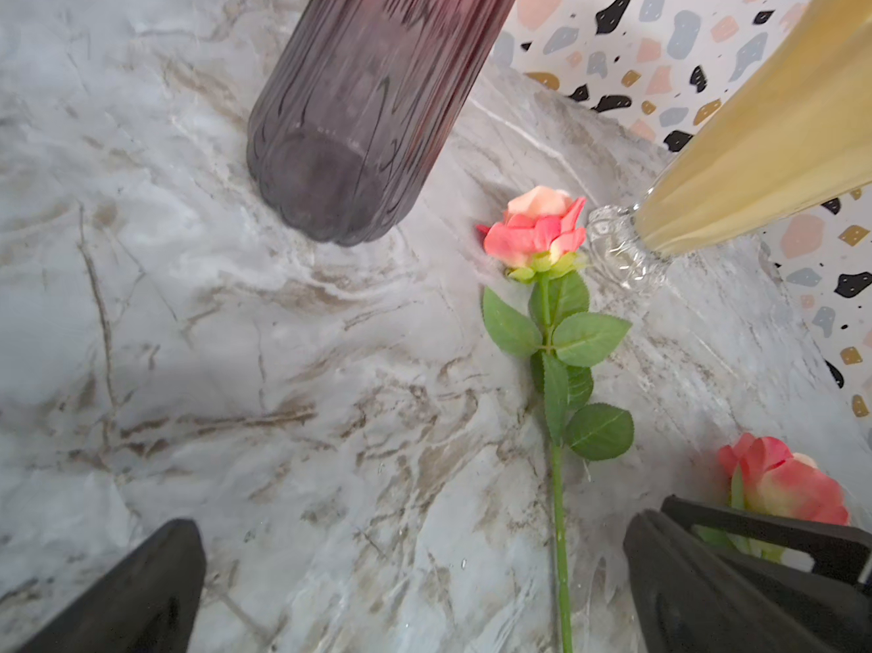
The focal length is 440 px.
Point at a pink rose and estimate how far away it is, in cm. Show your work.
Location: (541, 232)
Edges: (483, 246), (576, 222)
Span in the image = √((576 − 483)² + (246 − 222)²) = 96 px
Actual span ≈ 6.6 cm
Depth = focal length × actual span / span in the image = 440 × 6.6 / 96 = 30.2 cm
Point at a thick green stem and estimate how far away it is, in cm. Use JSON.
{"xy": [559, 498], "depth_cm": 25.1}
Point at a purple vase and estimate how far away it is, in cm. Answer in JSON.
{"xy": [388, 49], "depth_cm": 18.1}
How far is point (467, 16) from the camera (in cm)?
17.3
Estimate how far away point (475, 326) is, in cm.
29.2
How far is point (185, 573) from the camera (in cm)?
8.9
